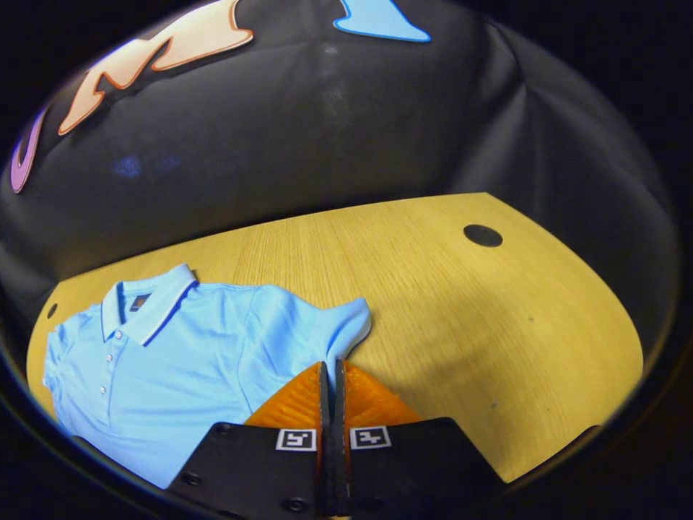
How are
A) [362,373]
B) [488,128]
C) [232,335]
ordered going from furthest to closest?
1. [488,128]
2. [232,335]
3. [362,373]

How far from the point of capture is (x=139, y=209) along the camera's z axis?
237mm

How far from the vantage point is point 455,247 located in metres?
0.241

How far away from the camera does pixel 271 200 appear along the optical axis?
1.020 ft

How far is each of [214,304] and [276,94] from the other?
289 millimetres

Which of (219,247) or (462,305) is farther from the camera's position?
(219,247)

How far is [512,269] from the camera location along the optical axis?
8.03 inches

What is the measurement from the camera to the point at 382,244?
254 millimetres

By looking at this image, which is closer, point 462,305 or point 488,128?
point 462,305

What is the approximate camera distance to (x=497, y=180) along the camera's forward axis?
0.410m

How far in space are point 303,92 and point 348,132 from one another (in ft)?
0.297

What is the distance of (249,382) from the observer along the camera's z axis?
0.127 m

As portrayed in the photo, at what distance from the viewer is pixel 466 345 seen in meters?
0.144

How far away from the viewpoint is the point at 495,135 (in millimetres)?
336

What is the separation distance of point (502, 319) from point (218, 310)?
25.1 cm

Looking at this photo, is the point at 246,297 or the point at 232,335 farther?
the point at 246,297

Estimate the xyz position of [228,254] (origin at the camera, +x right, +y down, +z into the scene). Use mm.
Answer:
(-147, -8, 261)

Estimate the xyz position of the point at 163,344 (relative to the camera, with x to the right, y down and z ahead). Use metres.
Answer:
(-0.167, 0.088, 0.148)

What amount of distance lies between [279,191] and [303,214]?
58 mm

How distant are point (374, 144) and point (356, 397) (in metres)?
0.335

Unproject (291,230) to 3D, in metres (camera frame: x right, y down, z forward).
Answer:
(-0.071, -0.044, 0.293)

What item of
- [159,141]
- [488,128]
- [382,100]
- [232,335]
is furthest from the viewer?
[488,128]

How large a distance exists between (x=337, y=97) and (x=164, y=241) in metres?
0.362
